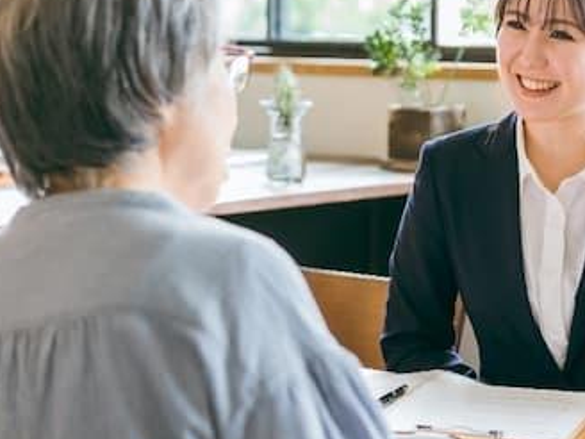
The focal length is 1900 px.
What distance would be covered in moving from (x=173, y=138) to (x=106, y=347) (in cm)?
20

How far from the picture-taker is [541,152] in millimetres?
2748

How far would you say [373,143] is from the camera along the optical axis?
441 cm

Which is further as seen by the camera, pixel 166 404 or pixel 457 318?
pixel 457 318

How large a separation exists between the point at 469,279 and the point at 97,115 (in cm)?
133

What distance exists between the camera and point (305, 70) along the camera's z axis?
14.8 ft

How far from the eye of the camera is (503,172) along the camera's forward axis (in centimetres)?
273

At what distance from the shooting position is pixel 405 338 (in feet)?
9.04

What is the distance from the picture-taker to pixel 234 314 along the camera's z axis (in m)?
1.41

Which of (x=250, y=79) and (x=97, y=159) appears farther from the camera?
(x=250, y=79)

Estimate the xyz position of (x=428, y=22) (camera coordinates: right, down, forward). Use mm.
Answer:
(319, -461, 4449)

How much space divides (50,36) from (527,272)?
1360mm

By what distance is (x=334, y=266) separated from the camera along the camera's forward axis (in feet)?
13.6

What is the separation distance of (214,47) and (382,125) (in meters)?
2.87

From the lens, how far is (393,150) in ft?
14.0

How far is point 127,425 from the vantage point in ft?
4.60

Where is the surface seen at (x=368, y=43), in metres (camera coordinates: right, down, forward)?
(0.17, -0.39, 4.27)

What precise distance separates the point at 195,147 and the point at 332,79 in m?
2.94

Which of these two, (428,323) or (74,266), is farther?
(428,323)

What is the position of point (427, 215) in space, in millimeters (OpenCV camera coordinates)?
(198, -7, 2790)

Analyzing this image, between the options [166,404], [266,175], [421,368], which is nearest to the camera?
[166,404]

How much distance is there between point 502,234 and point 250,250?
51.7 inches

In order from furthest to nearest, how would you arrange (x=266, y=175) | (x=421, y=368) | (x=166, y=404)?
1. (x=266, y=175)
2. (x=421, y=368)
3. (x=166, y=404)
